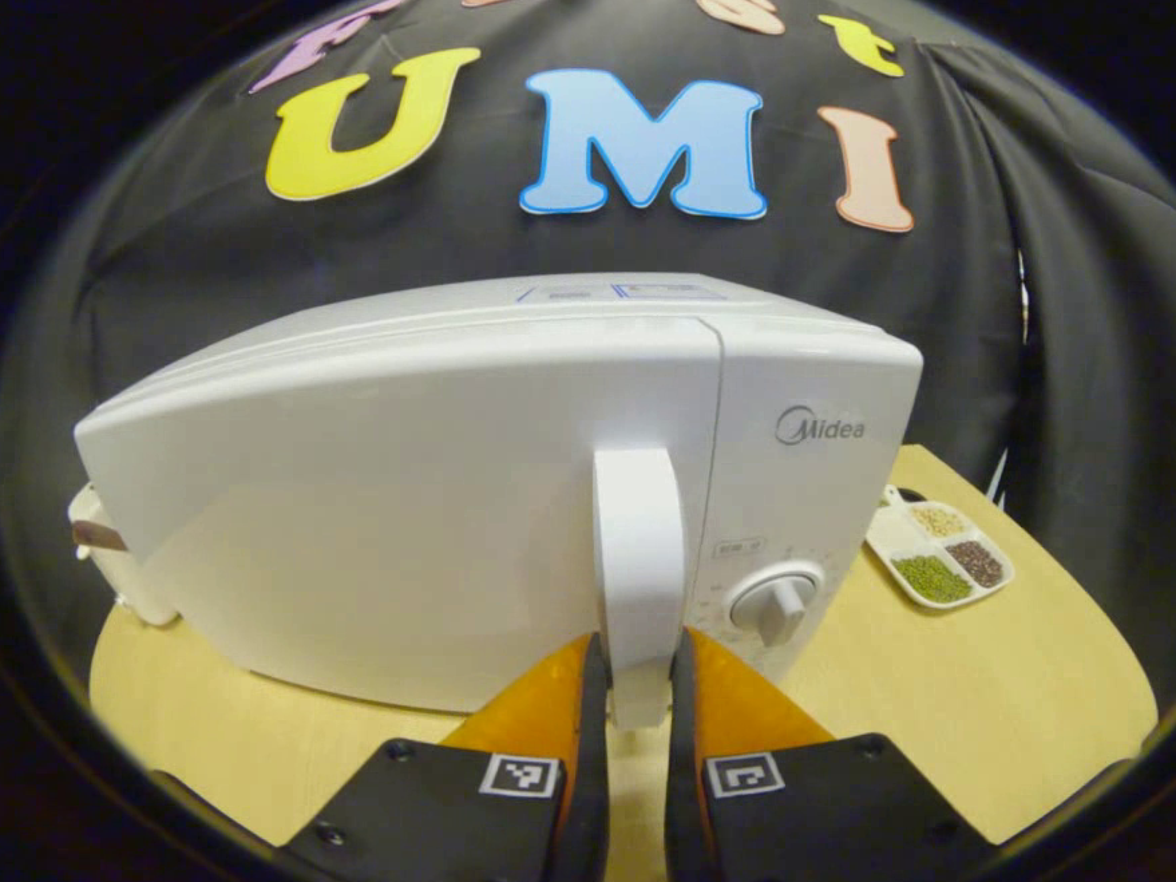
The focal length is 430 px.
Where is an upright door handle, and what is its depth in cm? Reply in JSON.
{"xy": [638, 573], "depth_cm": 10.1}
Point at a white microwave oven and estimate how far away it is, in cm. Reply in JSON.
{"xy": [422, 506], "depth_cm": 12.3}
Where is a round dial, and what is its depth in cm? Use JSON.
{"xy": [776, 602], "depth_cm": 15.5}
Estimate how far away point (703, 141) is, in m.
0.46
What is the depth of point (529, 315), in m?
0.13
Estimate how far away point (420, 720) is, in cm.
20.6
